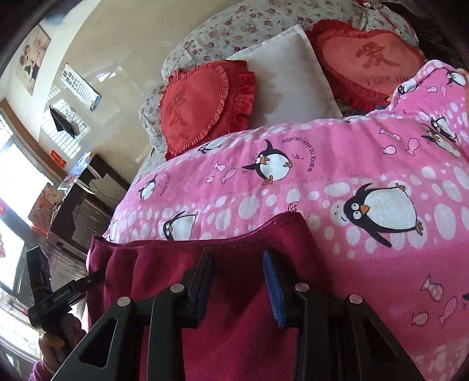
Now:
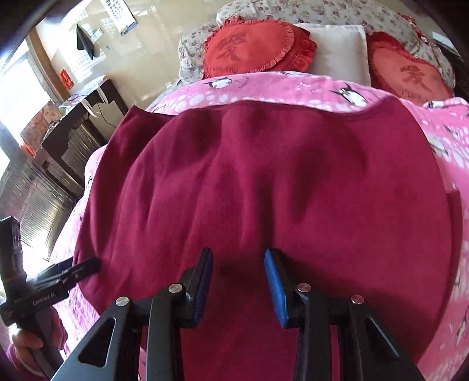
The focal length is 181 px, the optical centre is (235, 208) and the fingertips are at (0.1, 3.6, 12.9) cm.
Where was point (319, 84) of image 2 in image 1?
[235, 158]
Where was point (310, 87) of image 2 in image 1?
[223, 171]
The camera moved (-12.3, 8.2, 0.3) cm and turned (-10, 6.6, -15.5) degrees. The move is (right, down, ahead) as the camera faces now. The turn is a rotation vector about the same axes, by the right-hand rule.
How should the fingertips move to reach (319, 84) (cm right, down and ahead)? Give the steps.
Match in image 1: (235, 158)
Lens distortion: too large to triangulate
Depth by eye: about 19.3 cm
Right of the camera: about 12.0 cm
Down from the camera: about -17.7 cm
From the fingertips = (right, down, depth) - fingertips = (12.0, -17.7, 19.3) - (0.1, 3.6, 12.9) = (11.9, -21.3, 6.4) cm
Would closing now pinch that exact spot? no
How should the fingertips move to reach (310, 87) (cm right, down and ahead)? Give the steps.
Match in image 1: (223, 171)
Lens distortion: too large to triangulate
Depth by eye: about 19.2 cm
Right of the camera: about 10.2 cm
Down from the camera: about -16.5 cm
From the fingertips = (right, down, depth) - fingertips = (10.2, -16.5, 19.2) - (0.1, 3.6, 12.9) = (10.1, -20.1, 6.3) cm
Would closing now pinch that exact spot? no
